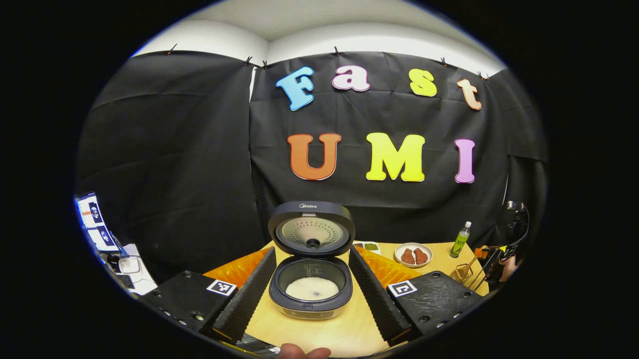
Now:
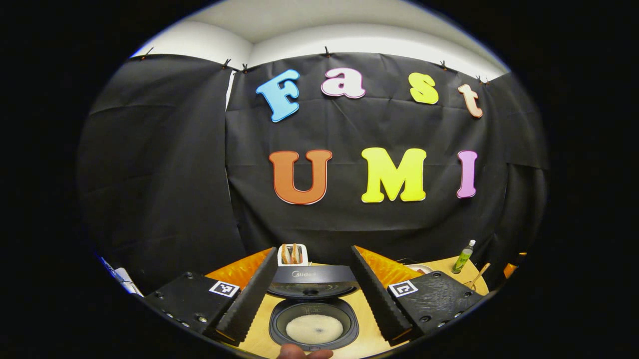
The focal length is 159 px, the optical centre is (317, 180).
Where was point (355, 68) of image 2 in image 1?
[361, 65]
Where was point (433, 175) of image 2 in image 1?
[432, 159]
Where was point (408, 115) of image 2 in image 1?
[408, 106]
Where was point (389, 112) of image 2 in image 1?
[391, 103]
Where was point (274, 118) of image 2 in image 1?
[292, 108]
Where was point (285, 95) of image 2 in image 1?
[302, 89]
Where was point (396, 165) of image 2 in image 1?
[397, 149]
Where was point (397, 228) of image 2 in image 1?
[398, 205]
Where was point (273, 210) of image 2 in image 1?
[289, 185]
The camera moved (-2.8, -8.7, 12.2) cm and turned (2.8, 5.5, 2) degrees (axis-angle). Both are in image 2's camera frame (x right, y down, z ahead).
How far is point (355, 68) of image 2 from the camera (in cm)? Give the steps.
Same point in image 1: (361, 65)
Lens distortion: too large to triangulate
Depth by eye: about 65.3 cm
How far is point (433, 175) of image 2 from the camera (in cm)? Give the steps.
Same point in image 1: (432, 159)
Lens distortion: too large to triangulate
Depth by eye: about 64.2 cm
